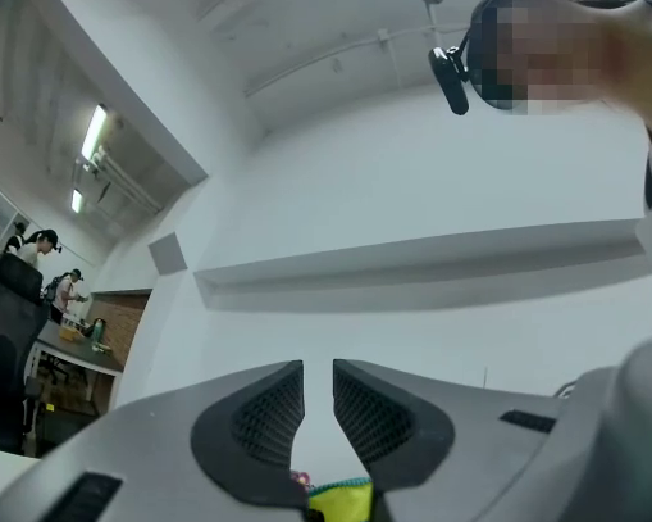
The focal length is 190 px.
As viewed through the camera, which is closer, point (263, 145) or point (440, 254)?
point (440, 254)

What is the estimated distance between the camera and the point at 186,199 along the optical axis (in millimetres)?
1063

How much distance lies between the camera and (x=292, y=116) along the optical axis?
1620mm

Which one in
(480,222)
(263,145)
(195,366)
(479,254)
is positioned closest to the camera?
(480,222)

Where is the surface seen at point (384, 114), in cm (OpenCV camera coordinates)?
(38.7, -94.7, 106.7)

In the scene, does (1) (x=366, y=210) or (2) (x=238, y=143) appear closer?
(1) (x=366, y=210)

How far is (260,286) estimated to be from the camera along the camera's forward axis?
2.820 feet

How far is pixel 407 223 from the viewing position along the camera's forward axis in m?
0.550

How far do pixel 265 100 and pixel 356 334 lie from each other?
208.3 cm

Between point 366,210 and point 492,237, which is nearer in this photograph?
point 492,237

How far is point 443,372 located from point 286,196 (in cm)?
91.7

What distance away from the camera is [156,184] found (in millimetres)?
2437

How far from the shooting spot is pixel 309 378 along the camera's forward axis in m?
0.565

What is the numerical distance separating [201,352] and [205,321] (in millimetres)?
162

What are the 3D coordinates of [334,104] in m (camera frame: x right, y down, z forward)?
(0.093, -1.434, 1.506)

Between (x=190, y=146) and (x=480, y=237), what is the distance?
61.42 inches

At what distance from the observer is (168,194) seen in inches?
100.11

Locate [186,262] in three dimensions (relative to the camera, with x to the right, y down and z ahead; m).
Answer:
(-0.713, 0.003, 0.858)

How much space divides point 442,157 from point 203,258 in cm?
120.3

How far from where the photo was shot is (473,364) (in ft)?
1.363

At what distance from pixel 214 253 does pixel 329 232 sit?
24.22 inches

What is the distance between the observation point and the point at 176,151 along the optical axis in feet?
3.161

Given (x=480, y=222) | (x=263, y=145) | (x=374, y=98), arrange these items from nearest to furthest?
(x=480, y=222) → (x=374, y=98) → (x=263, y=145)
